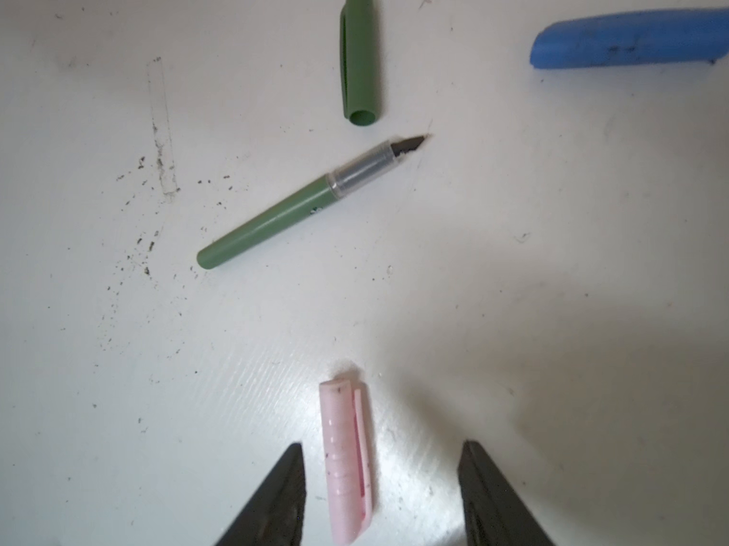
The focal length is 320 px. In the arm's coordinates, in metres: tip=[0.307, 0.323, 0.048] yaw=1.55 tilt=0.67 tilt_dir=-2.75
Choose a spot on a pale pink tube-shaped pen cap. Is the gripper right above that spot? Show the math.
Pale pink tube-shaped pen cap: at (341, 399)
Going straight down, the gripper lands at: (407, 425)
Error right in the image ≈ -0.027 m
Error up in the image ≈ 0.008 m
Image right, in the arm's axes = (cos(yaw), sin(yaw)) = (cos(1.55), sin(1.55)) = (0.021, 1.000)
Image up, in the arm's axes = (-sin(yaw), cos(yaw)) = (-1.000, 0.021)
Move = error right × image right + error up × image up = -0.027 × (0.021, 1.000) + 0.008 × (-1.000, 0.021) = (-0.009, -0.027) m
Goal = tip + move = (0.307, 0.323) + (-0.009, -0.027) = (0.298, 0.296) m
Length of the move = √((-0.009)² + (-0.027)²) = 0.028 m
Lined up (within 0.02 m)? 0.028 ≥ 0.02, so no
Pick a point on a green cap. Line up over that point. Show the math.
Green cap: at (360, 38)
Going straight down, the gripper lands at: (407, 425)
Error right in the image ≈ -0.014 m
Error up in the image ≈ 0.152 m
Image right, in the arm's axes = (cos(yaw), sin(yaw)) = (cos(1.55), sin(1.55)) = (0.021, 1.000)
Image up, in the arm's axes = (-sin(yaw), cos(yaw)) = (-1.000, 0.021)
Move = error right × image right + error up × image up = -0.014 × (0.021, 1.000) + 0.152 × (-1.000, 0.021) = (-0.152, -0.011) m
Goal = tip + move = (0.307, 0.323) + (-0.152, -0.011) = (0.155, 0.312) m
Length of the move = √((-0.152)² + (-0.011)²) = 0.152 m
Already lined up (within 0.02 m)? 0.152 ≥ 0.02, so no
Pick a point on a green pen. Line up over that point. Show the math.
Green pen: at (347, 177)
Going straight down, the gripper lands at: (407, 425)
Error right in the image ≈ -0.021 m
Error up in the image ≈ 0.096 m
Image right, in the arm's axes = (cos(yaw), sin(yaw)) = (cos(1.55), sin(1.55)) = (0.021, 1.000)
Image up, in the arm's axes = (-sin(yaw), cos(yaw)) = (-1.000, 0.021)
Move = error right × image right + error up × image up = -0.021 × (0.021, 1.000) + 0.096 × (-1.000, 0.021) = (-0.096, -0.019) m
Goal = tip + move = (0.307, 0.323) + (-0.096, -0.019) = (0.211, 0.304) m
Length of the move = √((-0.096)² + (-0.019)²) = 0.098 m
Already lined up (within 0.02 m)? 0.098 ≥ 0.02, so no
